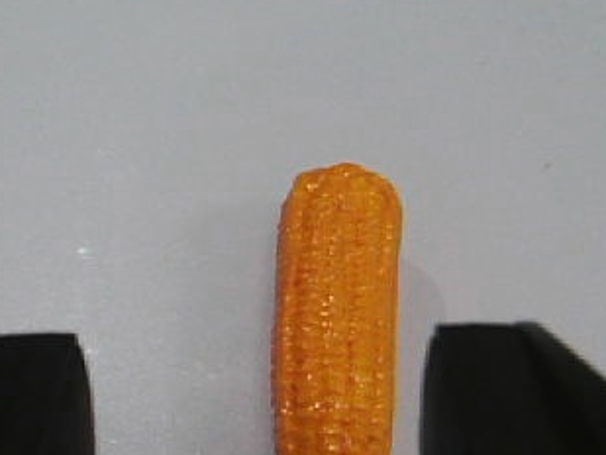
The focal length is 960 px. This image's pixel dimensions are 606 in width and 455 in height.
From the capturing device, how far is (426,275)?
0.39 metres

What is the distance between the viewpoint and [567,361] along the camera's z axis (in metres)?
0.10

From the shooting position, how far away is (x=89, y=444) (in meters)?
0.11

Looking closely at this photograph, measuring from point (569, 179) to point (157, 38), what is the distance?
0.21 meters

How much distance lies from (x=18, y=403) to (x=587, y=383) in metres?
0.06

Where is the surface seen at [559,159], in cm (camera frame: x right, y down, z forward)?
(10.9, -2.9, 42.0)

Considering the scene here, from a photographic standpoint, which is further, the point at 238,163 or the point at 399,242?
the point at 238,163

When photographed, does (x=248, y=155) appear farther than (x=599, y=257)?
Yes

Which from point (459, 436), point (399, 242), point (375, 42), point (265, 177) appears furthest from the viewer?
point (375, 42)

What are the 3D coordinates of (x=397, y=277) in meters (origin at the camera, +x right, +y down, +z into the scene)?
(0.034, 0.018, 0.357)

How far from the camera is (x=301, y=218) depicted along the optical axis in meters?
0.36

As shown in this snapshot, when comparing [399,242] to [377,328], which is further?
[399,242]

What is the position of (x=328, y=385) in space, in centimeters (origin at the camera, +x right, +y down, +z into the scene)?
(0.8, 5.0, 31.7)

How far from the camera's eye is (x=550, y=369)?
0.343 ft

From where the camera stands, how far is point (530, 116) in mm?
436

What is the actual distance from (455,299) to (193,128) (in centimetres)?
14.5

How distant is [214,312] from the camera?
1.247ft

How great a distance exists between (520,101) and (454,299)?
0.11m

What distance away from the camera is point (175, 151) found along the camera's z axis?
433mm

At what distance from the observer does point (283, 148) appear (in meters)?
0.43

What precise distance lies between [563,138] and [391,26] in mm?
105

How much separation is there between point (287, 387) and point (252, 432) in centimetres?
3.9

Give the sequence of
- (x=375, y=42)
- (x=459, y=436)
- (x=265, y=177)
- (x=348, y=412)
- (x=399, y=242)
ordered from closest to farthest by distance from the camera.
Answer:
1. (x=459, y=436)
2. (x=348, y=412)
3. (x=399, y=242)
4. (x=265, y=177)
5. (x=375, y=42)
